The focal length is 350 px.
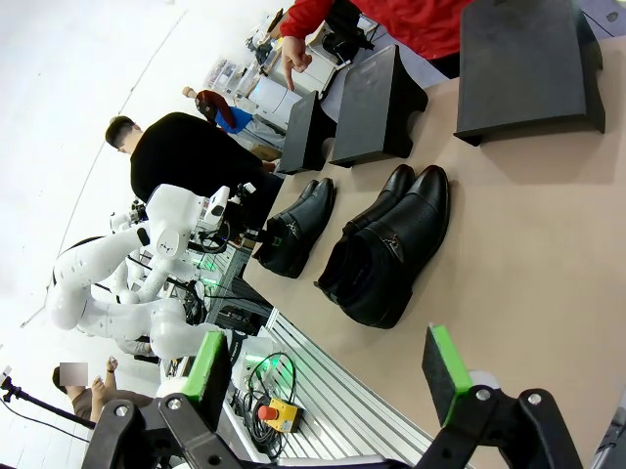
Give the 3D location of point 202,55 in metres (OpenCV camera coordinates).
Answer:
(-1.782, -2.991, 4.967)

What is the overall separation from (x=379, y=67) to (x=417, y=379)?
0.610m

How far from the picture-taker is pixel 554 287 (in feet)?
1.054

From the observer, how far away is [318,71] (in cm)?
472.6

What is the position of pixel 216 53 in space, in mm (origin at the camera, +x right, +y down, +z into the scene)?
(-1579, -3055, 5058)

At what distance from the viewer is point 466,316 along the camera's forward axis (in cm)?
41.4

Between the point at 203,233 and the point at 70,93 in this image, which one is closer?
the point at 203,233

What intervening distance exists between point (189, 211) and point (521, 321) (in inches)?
27.45

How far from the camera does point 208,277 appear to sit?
223.6cm

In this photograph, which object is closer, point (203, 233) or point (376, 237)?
point (376, 237)

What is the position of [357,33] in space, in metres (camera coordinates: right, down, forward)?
(0.476, -2.262, 3.389)

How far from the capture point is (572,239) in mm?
318

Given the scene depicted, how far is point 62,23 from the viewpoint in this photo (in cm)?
371.7

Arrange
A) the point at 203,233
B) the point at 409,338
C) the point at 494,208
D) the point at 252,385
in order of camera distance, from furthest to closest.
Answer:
1. the point at 252,385
2. the point at 203,233
3. the point at 409,338
4. the point at 494,208

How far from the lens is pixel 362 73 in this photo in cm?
74.6

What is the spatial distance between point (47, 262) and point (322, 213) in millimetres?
5248

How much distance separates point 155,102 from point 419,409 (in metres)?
5.638

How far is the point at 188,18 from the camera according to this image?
4.673m

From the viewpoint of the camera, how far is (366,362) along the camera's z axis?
535 millimetres

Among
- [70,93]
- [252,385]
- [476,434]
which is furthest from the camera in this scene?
[70,93]

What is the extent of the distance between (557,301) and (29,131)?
595.7cm

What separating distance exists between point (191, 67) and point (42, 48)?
8.409 feet

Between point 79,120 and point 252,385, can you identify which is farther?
point 79,120
